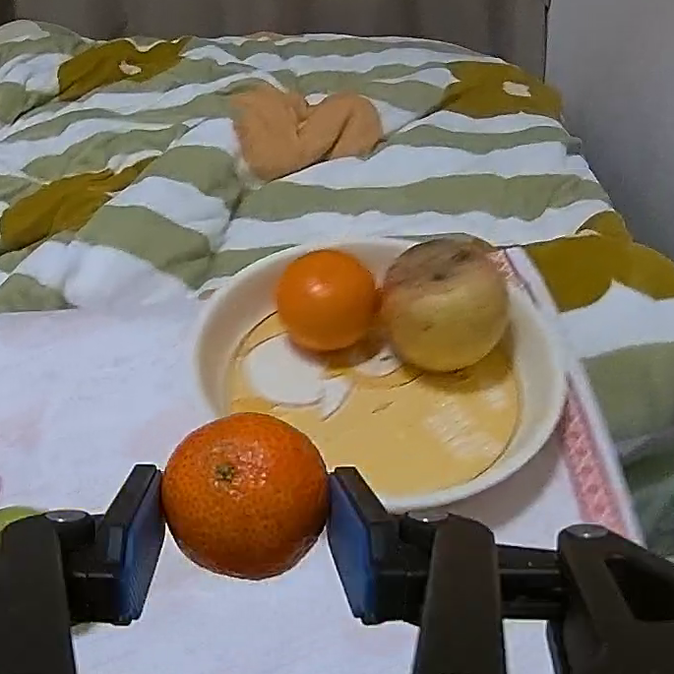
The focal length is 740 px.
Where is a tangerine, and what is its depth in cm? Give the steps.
Location: (245, 510)
Opposite edges: (245, 412), (245, 579)
Span in pixels = 579 - 412 = 167 px
Actual span ≈ 3.1 cm
Depth = focal length · actual span / span in pixels = 740 · 3.1 / 167 = 13.7 cm
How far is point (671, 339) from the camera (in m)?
0.535
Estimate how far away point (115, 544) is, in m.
0.102
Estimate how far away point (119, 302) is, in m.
0.730
